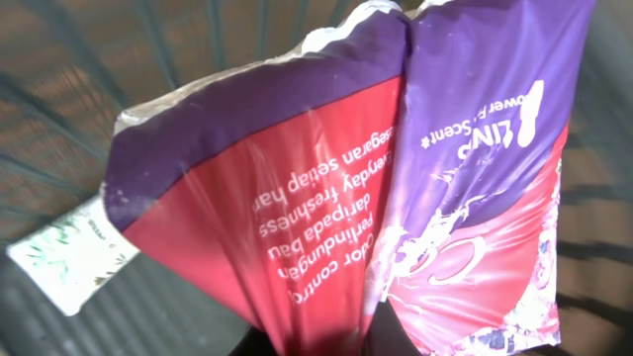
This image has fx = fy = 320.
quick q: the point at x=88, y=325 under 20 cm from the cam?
No.
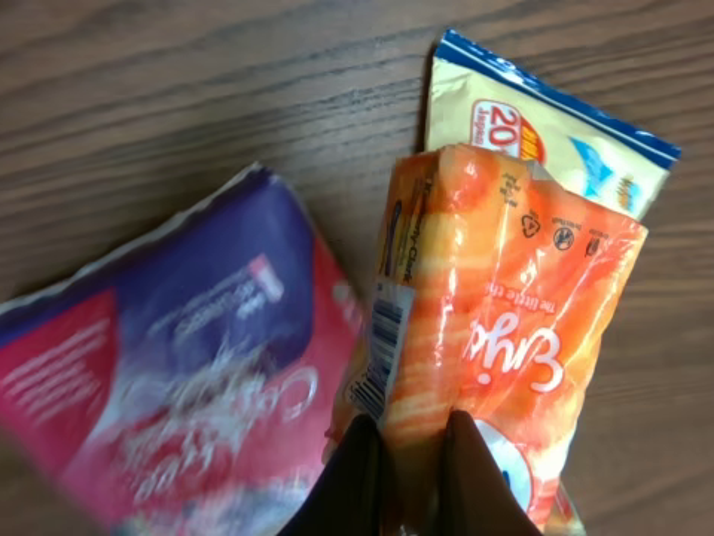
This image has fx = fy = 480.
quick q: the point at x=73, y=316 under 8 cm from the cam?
No.
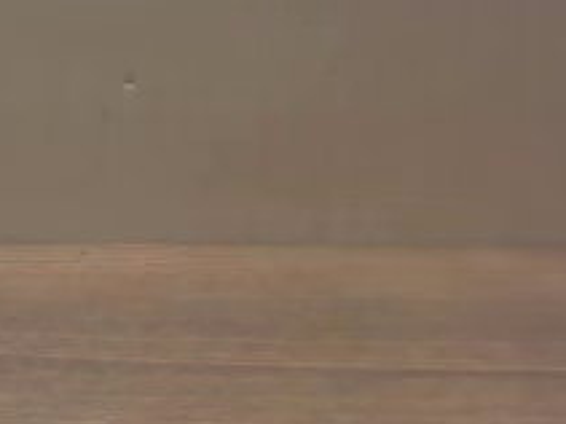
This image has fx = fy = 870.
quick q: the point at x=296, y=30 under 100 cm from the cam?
Yes.
